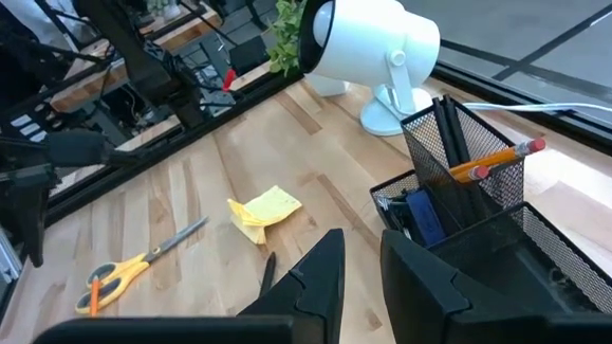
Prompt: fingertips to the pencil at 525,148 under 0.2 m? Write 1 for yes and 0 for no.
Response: 1

